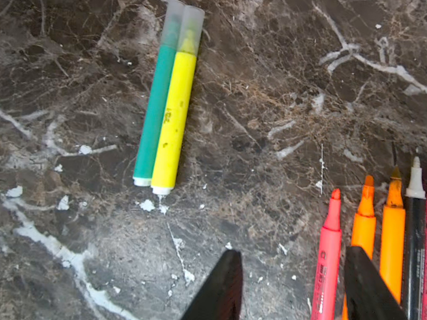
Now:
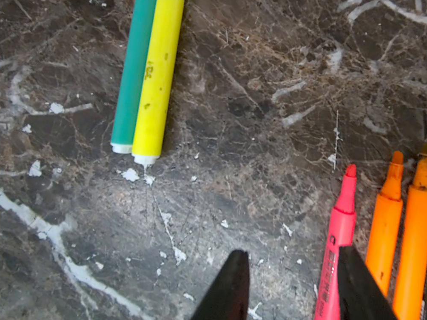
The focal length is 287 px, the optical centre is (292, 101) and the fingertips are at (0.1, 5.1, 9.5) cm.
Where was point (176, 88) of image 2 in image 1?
[188, 130]
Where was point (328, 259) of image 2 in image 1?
[320, 273]
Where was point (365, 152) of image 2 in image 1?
[346, 178]
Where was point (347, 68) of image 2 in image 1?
[328, 109]
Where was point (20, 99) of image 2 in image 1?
[54, 142]
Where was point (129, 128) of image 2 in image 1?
[148, 164]
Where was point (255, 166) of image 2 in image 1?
[255, 194]
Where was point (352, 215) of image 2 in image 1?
[338, 232]
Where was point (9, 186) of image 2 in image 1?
[39, 220]
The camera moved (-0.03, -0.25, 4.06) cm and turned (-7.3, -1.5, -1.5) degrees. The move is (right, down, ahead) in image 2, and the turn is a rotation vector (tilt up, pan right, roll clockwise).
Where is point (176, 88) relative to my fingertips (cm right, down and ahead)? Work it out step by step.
Same point in image 1: (188, 130)
Lens distortion: small
Without the rotation = (188, 130) rotated by (7.3, 1.5, 1.5) degrees = (197, 91)
Parallax in x = 197 - 176 = 21 px
Pixels from centre = 197 - 292 = -95 px
Depth = (focal length * move right - pixels from centre * move ahead) / parallax = (287 * (-0.03) - (-95) * 4.06) / 21 = (-8.61 - (-385.7)) / 21 = 377.09 / 21 = 18.0 cm
Right of the camera = (x - centre x) * depth / focal length = (176 - 292) * 18.0 / 287 = -7.3 cm
Down from the camera = (y - centre y) * depth / focal length = (88 - 101) * 18.0 / 287 = -0.8 cm
Offset = (right, down, depth) - fingertips = (-7.3, -0.8, 18.0) - (0.1, 5.1, 9.5) = (-7.4, -5.9, 8.5) cm
Between the fingers? no
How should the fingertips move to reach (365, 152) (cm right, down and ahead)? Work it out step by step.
Same point in image 1: (346, 178)
Lens distortion: small
Without the rotation = (346, 178) rotated by (7.3, 1.5, 1.5) degrees = (351, 142)
Parallax in x = 351 - 365 = -14 px
Pixels from centre = 351 - 292 = 59 px
Depth = (focal length * move right - pixels from centre * move ahead) / parallax = (287 * (-0.03) - 59 * 4.06) / (-14) = (-8.61 - 239.54) / (-14) = -248.15 / (-14) = 17.7 cm
Right of the camera: about 4.5 cm
Down from the camera: about 2.9 cm
Offset = (right, down, depth) - fingertips = (4.5, 2.9, 17.7) - (0.1, 5.1, 9.5) = (4.4, -2.2, 8.2) cm
Between the fingers? no
